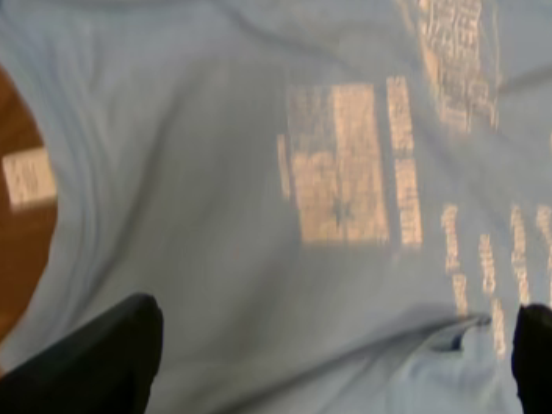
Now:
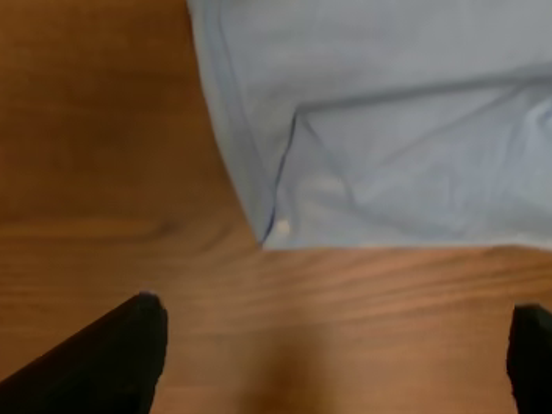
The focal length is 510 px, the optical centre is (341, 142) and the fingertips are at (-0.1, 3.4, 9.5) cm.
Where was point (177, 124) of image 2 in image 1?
out of view
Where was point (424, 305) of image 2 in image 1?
out of view
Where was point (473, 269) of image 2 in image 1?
out of view
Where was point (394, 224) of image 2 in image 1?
out of view
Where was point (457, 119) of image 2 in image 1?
[324, 404]
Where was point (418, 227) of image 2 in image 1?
out of view
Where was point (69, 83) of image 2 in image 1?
out of view
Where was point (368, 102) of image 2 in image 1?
out of view
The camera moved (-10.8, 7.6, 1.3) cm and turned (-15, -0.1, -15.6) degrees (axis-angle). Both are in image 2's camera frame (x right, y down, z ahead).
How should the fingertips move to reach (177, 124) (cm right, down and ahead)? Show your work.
Match in image 1: out of view, so can't triangulate
Depth ≈ 28.9 cm
Right of the camera = (x − centre x) × depth ÷ focal length = (177 − 341) × 28.9 ÷ 510 = -9.3 cm
Down from the camera = (y − centre y) × depth ÷ focal length = (124 − 142) × 28.9 ÷ 510 = -1.0 cm
Offset = (right, down, depth) − fingertips = (-9.3, -1.0, 28.9) − (-0.1, 3.4, 9.5) = (-9.2, -4.4, 19.4) cm
If I closed now, would that point be between the fingertips? no
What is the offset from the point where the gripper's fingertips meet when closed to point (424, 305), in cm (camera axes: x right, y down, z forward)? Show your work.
Match in image 1: out of view, so can't triangulate
Depth ≈ 33.7 cm
Right of the camera = (x − centre x) × depth ÷ focal length = (424 − 341) × 33.7 ÷ 510 = 5.5 cm
Down from the camera = (y − centre y) × depth ÷ focal length = (305 − 142) × 33.7 ÷ 510 = 10.8 cm
Offset = (right, down, depth) − fingertips = (5.5, 10.8, 33.7) − (-0.1, 3.4, 9.5) = (5.6, 7.4, 24.2) cm
If I closed now, would that point be between the fingertips? no
